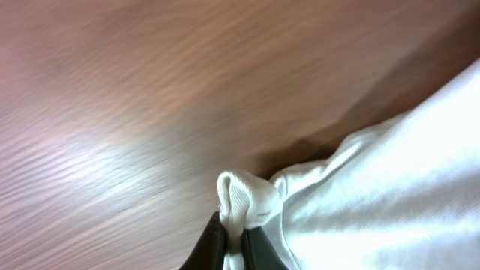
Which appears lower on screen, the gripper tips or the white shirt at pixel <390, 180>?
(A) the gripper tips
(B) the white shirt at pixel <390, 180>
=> A
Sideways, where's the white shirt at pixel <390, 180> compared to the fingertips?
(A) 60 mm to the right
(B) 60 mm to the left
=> A
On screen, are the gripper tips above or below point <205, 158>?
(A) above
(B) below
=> B
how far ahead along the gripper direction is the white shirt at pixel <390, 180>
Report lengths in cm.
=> 0.8 cm
